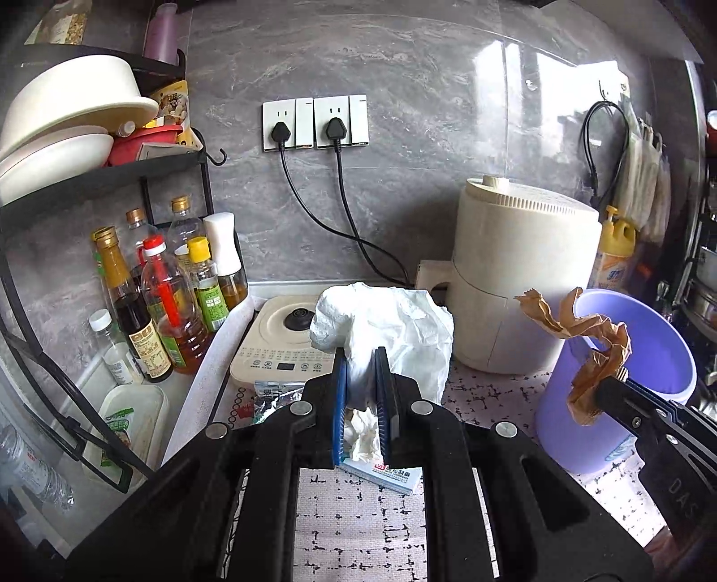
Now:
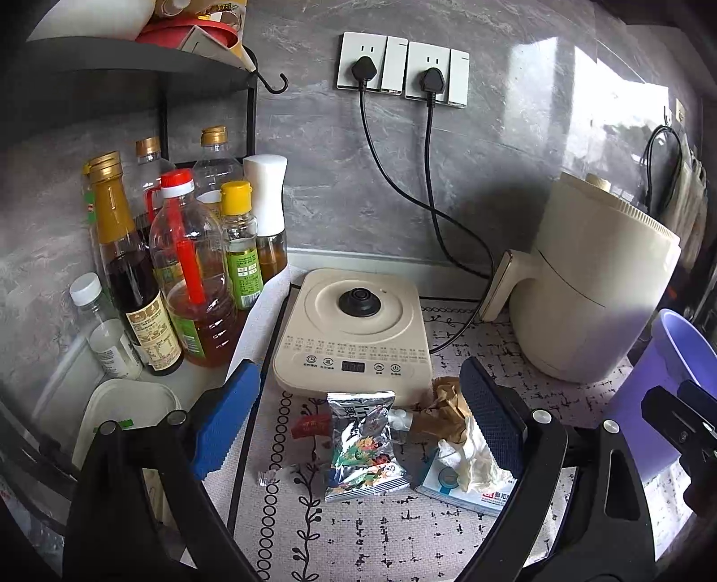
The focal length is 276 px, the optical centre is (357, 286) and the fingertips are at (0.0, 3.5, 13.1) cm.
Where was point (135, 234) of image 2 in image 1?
[131, 281]
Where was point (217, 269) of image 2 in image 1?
[189, 301]
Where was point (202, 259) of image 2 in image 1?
[178, 295]
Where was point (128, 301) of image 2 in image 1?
[130, 326]
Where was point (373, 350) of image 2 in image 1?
[304, 354]
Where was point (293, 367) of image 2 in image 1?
[243, 368]
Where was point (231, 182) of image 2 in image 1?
[193, 239]
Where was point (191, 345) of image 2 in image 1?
[175, 357]
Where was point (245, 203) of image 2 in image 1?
[205, 253]
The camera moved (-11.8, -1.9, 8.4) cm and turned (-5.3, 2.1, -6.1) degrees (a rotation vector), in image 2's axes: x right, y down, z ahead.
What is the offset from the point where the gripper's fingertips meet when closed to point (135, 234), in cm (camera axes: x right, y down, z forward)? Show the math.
In image 1: (131, 281)
Lens distortion: too large to triangulate
Depth ≈ 19.6 cm
Right of the camera ≈ -21.2 cm
Down from the camera ≈ -5.0 cm
Offset = (right, down, depth) - fingertips = (-21.2, -5.0, 19.6) - (0.0, 3.5, 13.1) = (-21.2, -8.5, 6.5) cm
Between the fingers? no
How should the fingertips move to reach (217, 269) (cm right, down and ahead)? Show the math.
In image 1: (189, 301)
Lens distortion: too large to triangulate
Depth ≈ 25.4 cm
Right of the camera ≈ -14.2 cm
Down from the camera ≈ -1.8 cm
Offset = (right, down, depth) - fingertips = (-14.2, -1.8, 25.4) - (0.0, 3.5, 13.1) = (-14.2, -5.3, 12.3) cm
Between the fingers? no
